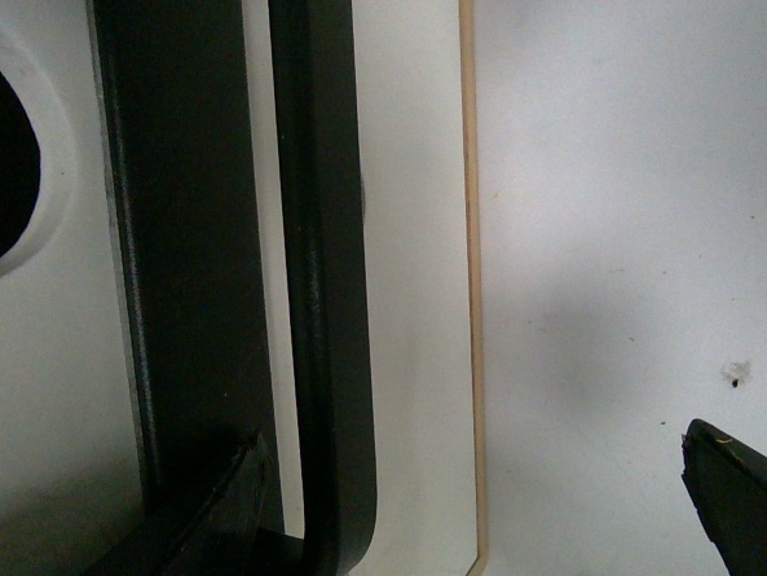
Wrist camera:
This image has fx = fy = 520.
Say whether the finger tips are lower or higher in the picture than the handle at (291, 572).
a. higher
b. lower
a
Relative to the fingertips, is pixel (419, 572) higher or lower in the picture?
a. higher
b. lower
b
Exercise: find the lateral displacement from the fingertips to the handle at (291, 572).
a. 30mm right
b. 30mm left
b
